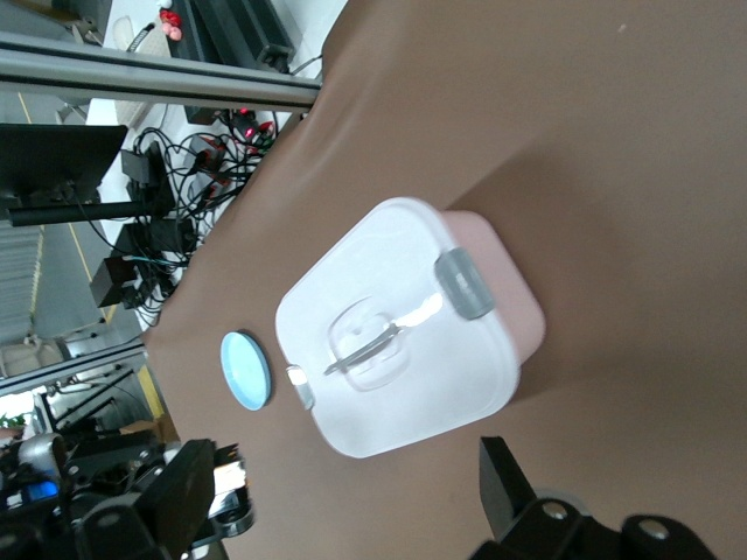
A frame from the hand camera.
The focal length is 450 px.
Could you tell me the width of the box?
0.238 m

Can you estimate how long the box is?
0.337 m

